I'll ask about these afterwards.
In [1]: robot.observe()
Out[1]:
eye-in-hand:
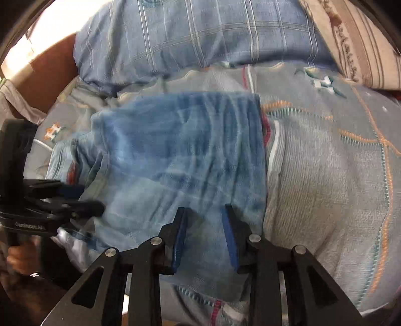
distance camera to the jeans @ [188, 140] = 152 millimetres
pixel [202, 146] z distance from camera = 147 millimetres
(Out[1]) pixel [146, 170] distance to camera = 162 millimetres
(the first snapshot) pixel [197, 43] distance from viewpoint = 314 millimetres
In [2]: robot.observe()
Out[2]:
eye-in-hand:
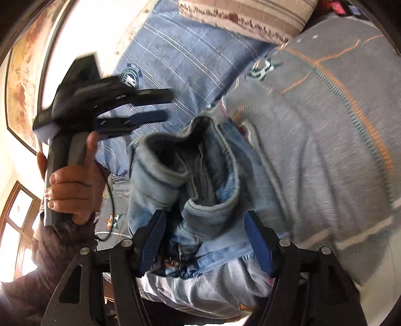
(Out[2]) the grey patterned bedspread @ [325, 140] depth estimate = 111 millimetres
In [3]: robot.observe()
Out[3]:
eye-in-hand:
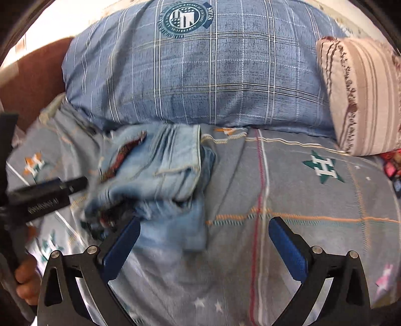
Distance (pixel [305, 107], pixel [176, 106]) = 367 millimetres
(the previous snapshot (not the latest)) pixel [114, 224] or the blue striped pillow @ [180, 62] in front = the blue striped pillow @ [180, 62]
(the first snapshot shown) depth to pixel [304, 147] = 121 millimetres
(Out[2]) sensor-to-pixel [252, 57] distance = 340 millimetres
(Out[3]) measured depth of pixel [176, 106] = 407 millimetres
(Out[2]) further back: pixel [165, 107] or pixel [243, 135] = pixel [165, 107]
